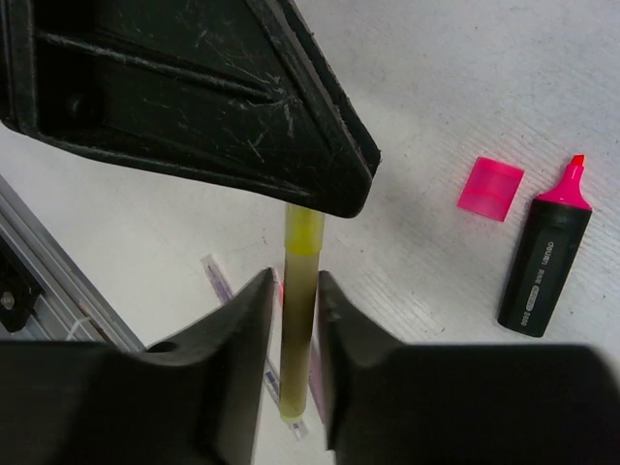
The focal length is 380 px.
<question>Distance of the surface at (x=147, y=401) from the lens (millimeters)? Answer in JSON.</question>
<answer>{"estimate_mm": 49}</answer>
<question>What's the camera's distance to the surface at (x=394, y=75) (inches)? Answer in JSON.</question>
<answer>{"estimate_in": 9.4}</answer>
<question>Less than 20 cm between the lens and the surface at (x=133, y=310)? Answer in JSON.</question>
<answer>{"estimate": false}</answer>
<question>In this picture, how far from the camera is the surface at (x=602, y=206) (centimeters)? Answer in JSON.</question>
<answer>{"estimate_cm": 19.9}</answer>
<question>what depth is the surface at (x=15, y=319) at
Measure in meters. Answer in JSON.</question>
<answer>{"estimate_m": 0.406}</answer>
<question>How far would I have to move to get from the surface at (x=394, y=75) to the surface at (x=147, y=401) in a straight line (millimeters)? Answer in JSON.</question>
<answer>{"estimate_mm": 238}</answer>
